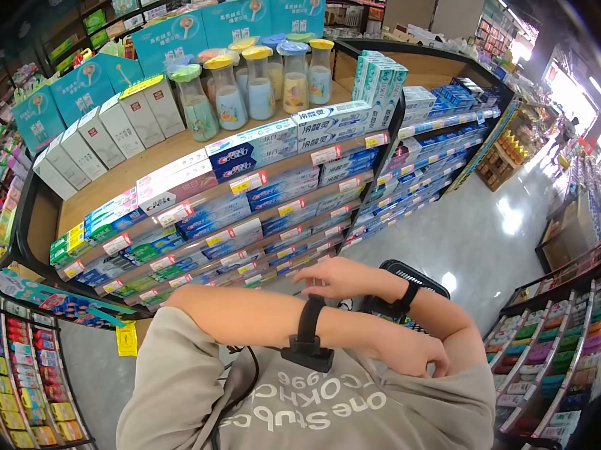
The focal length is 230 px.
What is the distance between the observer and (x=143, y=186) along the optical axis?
462 mm

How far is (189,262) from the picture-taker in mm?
784

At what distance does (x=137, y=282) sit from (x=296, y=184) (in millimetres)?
696

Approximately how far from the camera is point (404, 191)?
1.271 metres

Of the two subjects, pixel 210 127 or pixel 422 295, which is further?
pixel 210 127

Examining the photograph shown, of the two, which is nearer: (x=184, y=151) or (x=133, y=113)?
(x=133, y=113)

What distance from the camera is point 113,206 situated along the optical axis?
1.474 feet

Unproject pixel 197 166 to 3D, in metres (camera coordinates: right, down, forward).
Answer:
(-0.240, -0.138, 0.491)

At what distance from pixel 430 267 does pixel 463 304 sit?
534 mm

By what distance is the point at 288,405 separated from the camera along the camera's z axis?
22.3 centimetres

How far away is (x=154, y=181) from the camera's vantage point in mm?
468

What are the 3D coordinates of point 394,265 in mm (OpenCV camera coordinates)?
(518, 218, 1184)

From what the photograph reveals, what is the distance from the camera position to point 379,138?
0.670 meters

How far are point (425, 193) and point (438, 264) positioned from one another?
2.158ft

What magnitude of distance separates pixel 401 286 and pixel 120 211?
2.110 ft

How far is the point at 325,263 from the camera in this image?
418 mm

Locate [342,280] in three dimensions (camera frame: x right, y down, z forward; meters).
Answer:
(0.075, 0.098, 0.394)

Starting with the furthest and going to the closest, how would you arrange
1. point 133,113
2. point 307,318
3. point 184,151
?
point 184,151
point 133,113
point 307,318

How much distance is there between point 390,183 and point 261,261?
78.7 centimetres

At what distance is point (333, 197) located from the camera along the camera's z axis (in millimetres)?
897

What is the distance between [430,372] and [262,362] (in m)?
0.309

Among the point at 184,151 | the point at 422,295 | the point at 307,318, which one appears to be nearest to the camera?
the point at 307,318
